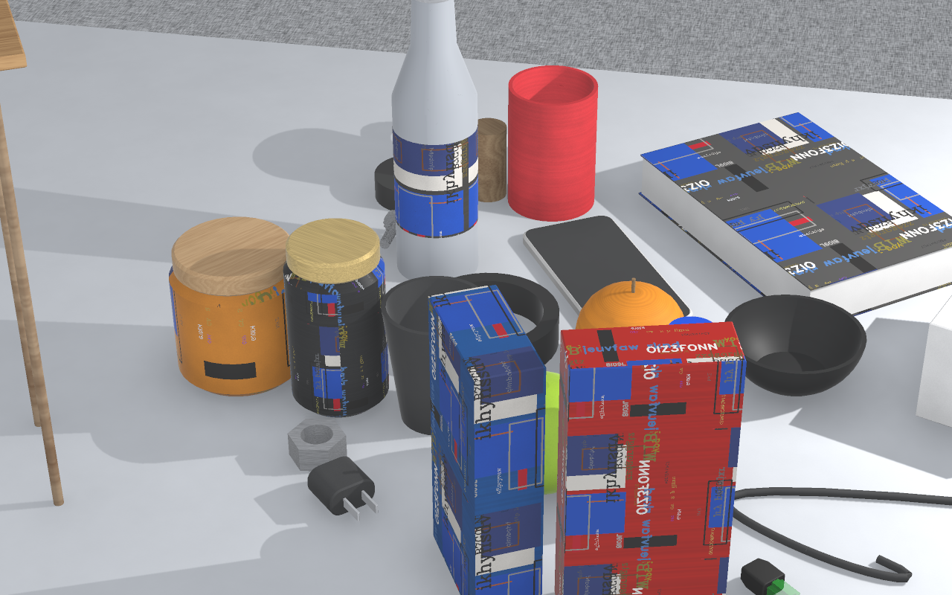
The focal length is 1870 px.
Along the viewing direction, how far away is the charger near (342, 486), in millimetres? Approx. 1127mm.
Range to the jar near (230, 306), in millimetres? Approx. 1194mm.
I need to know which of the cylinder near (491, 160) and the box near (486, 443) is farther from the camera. The cylinder.
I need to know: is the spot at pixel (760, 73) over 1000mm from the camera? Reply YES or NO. YES.
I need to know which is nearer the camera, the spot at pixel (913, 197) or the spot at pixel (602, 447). The spot at pixel (602, 447).
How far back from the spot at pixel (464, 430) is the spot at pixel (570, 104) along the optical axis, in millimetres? Approx. 380mm.
